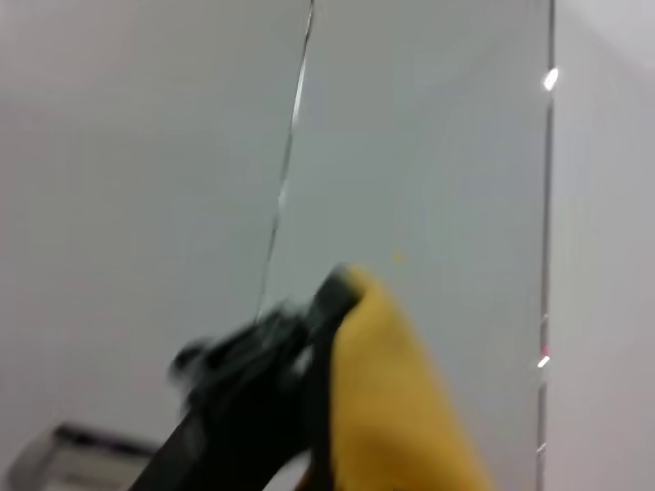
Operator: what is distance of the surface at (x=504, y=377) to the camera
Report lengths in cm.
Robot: about 81 cm
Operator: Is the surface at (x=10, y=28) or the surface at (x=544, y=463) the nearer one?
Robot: the surface at (x=10, y=28)
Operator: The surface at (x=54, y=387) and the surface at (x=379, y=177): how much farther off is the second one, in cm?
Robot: about 17 cm
